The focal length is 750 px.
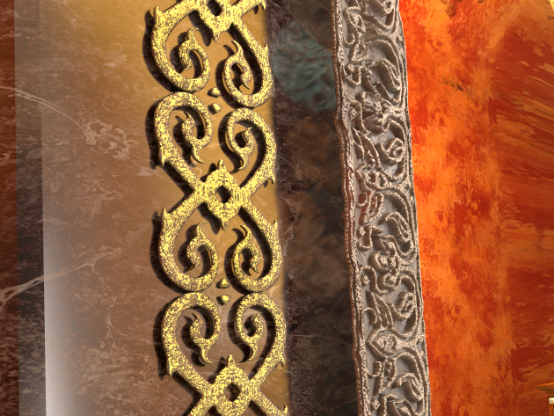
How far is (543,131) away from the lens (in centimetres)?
885

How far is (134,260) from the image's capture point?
1.29 metres

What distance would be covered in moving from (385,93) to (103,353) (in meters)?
0.76

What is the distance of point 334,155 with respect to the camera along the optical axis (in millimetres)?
1621

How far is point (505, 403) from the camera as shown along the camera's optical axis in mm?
7283

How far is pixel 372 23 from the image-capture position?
1.63 metres

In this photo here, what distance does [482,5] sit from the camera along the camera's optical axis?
774 centimetres

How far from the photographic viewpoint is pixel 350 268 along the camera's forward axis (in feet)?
4.76

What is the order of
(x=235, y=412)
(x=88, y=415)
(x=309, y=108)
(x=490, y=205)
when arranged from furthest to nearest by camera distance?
(x=490, y=205)
(x=309, y=108)
(x=235, y=412)
(x=88, y=415)

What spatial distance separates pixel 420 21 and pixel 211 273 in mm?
6473

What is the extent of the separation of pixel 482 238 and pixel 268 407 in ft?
21.4

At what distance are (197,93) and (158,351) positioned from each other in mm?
454

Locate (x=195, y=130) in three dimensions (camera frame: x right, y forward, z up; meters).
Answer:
(-0.13, 1.41, 0.13)

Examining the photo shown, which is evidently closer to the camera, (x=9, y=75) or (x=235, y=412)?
(x=9, y=75)

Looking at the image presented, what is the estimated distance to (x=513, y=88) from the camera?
8492 millimetres

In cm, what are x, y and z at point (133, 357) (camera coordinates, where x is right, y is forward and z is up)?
(-21, 125, -23)

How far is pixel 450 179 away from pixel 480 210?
55 centimetres

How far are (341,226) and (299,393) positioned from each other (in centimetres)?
36

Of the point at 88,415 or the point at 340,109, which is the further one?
the point at 340,109

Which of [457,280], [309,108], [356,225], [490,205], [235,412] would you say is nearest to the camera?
[235,412]

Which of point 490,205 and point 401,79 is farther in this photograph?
point 490,205

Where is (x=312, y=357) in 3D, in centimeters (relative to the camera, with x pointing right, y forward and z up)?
(7, 147, -29)

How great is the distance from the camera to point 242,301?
1.38m
